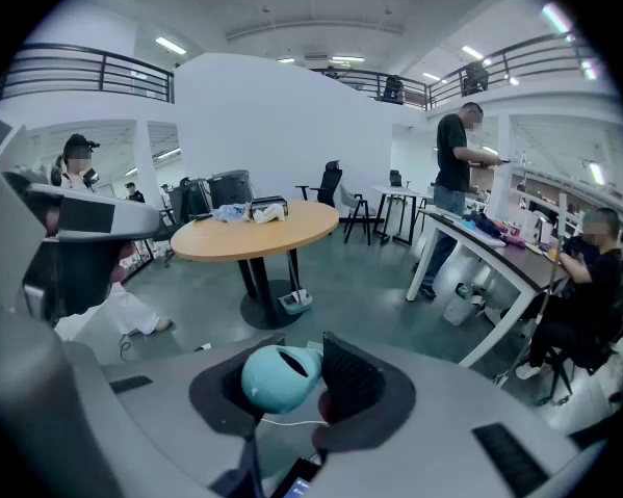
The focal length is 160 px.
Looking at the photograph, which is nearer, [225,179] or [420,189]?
[225,179]

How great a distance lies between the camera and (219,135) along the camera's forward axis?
1983 mm

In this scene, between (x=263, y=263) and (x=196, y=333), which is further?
(x=196, y=333)

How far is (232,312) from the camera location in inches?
45.03

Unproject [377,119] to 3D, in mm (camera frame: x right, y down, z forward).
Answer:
(1021, -2038, 1973)

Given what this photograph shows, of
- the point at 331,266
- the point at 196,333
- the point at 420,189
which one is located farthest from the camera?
the point at 420,189

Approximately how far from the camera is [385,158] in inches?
87.45

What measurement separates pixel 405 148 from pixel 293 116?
3.21m

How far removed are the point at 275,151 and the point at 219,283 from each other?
1.99 m

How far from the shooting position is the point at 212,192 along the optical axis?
71.61 inches

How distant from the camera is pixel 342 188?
187.5cm

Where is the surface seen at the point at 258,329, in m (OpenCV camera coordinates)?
(-0.380, 0.572, 1.015)

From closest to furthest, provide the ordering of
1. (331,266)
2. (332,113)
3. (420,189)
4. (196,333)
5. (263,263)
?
(263,263), (196,333), (331,266), (332,113), (420,189)

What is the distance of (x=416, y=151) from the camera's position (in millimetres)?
3460

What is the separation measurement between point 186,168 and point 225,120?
105.2 centimetres

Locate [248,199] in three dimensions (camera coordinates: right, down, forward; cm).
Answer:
(-84.4, -67.2, 197.4)

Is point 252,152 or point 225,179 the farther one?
point 252,152

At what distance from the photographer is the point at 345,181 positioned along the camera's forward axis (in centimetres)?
235.3

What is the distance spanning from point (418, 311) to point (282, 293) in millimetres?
1163

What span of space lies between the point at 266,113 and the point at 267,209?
220.6 cm

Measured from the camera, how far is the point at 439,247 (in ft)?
3.66

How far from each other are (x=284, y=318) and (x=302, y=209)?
79.0 cm

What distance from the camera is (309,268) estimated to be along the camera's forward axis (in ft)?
5.39
